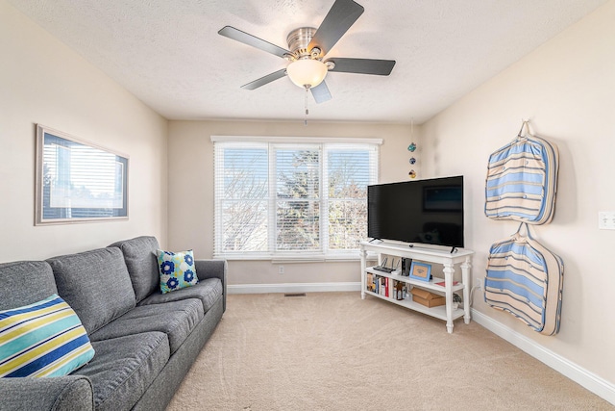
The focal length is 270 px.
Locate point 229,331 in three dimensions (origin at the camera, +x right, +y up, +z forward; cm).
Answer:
(-78, -126, 272)

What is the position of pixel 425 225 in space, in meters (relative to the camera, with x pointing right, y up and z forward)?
(1.35, -0.23, 3.12)

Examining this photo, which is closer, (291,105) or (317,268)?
(291,105)

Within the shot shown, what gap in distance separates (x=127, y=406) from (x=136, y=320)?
0.75 meters

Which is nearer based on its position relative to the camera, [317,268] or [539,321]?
[539,321]

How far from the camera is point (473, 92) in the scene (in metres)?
2.96

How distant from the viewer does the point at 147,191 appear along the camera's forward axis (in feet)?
10.9

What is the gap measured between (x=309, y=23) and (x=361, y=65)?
18.1 inches

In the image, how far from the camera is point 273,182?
155 inches

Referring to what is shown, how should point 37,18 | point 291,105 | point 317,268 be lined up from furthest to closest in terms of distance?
point 317,268
point 291,105
point 37,18

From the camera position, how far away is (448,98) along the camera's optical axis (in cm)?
316

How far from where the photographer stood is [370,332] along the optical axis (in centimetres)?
271

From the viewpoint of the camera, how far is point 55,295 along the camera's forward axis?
1546 mm

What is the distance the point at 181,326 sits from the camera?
1.89 m

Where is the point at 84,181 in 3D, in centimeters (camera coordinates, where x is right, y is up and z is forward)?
(-186, 20, 227)

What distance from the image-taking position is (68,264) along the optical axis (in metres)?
1.75

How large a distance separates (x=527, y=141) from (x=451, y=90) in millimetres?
1069

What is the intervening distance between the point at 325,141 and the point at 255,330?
2623 mm

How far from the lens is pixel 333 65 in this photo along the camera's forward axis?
2018 mm

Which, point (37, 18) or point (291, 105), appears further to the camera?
point (291, 105)

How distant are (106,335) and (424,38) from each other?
2989 mm

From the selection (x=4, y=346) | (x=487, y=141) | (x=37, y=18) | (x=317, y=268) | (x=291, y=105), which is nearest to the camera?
(x=4, y=346)

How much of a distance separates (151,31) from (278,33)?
90 centimetres
